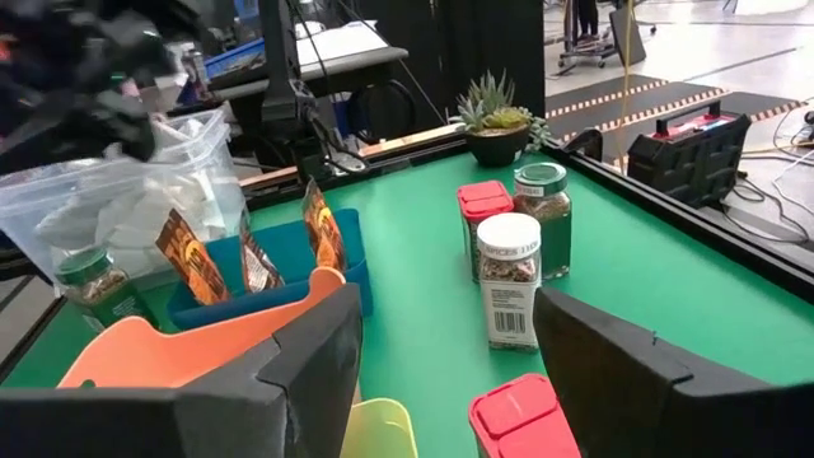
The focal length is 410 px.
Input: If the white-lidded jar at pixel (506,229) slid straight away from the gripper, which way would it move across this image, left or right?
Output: Right
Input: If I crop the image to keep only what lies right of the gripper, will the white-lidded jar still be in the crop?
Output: Yes
